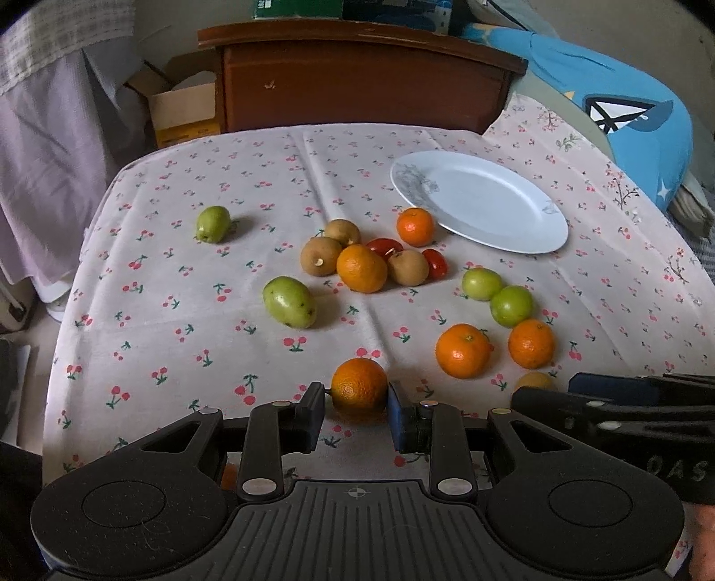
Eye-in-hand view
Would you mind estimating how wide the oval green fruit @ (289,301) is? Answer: ~3.6 cm.
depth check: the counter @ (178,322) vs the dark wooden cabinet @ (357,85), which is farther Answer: The dark wooden cabinet.
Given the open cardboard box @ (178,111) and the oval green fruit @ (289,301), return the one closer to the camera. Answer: The oval green fruit.
